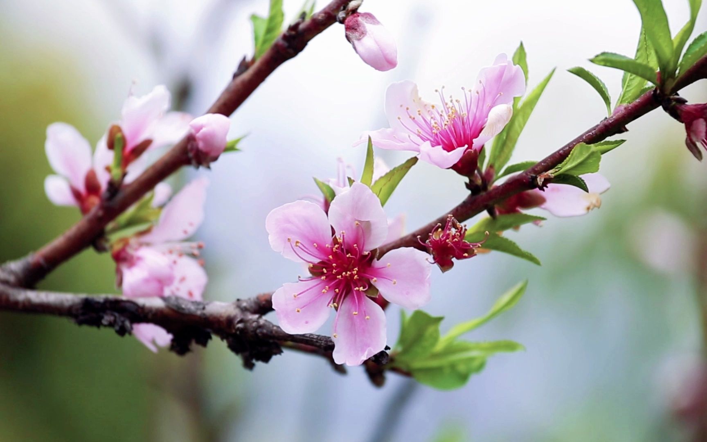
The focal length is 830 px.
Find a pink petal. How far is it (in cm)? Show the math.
Position in the image: (358, 330)
Endpoints: (350, 365), (365, 295)
Size in pixels = sqrt((365 - 350)**2 + (365 - 295)**2) = 72 px
Real size ~ 1.4 cm
Depth = focal length * real size / size in pixels = 830 * 1.4 / 72 = 16.1 cm
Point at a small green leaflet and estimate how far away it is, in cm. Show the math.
Position in the image: (515, 127)
Endpoints: (492, 166), (552, 69)
Size in pixels = sqrt((552 - 492)**2 + (166 - 69)**2) = 114 px
Real size ~ 2.6 cm
Depth = focal length * real size / size in pixels = 830 * 2.6 / 114 = 18.9 cm
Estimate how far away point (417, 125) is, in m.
0.19
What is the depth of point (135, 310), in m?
0.20
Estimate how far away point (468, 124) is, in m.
0.18
